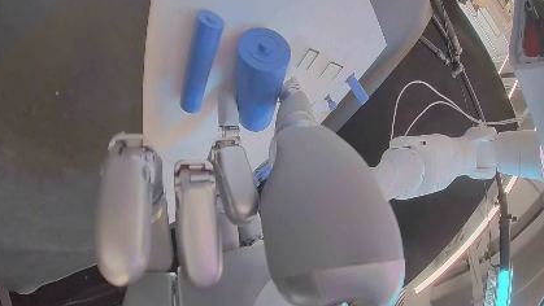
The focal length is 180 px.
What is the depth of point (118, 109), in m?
0.082
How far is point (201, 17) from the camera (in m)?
0.071
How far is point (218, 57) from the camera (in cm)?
10.4
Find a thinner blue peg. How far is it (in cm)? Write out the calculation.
Pixel: (201, 62)
Endpoints: (191, 113), (212, 11)
Size in pixels = √((212 − 191)² + (113 − 11)²) = 104 px
Actual size ≈ 4.9 cm
Depth = focal length × actual size ÷ size in pixels = 180 × 4.9 ÷ 104 = 8.5 cm
